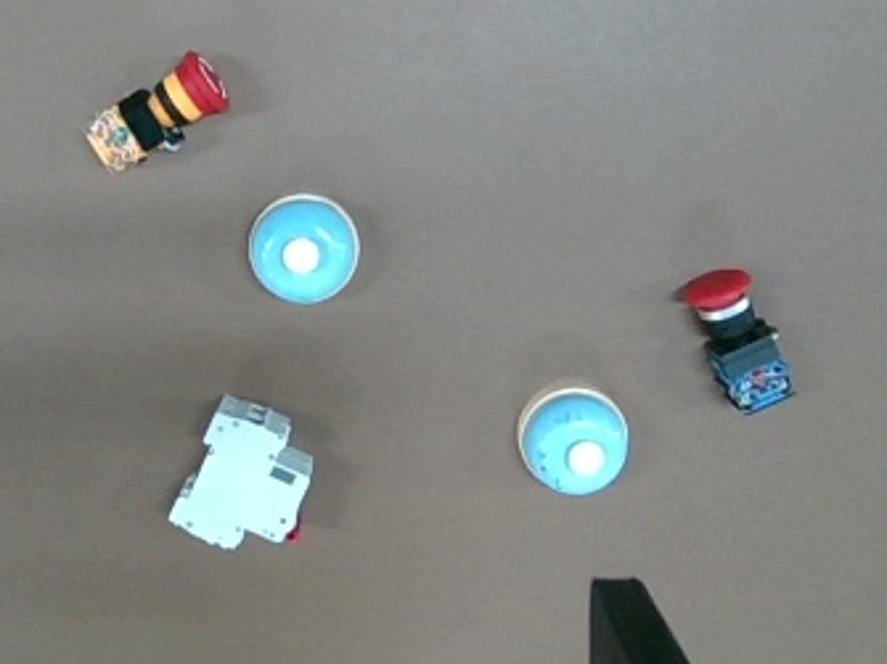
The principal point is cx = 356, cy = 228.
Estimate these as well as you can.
Prompt: Provide the 3D position vector of the white circuit breaker in the camera's frame, axes x right, y down, z forward, in cm.
Response: (-5.9, 14.5, 58.6)

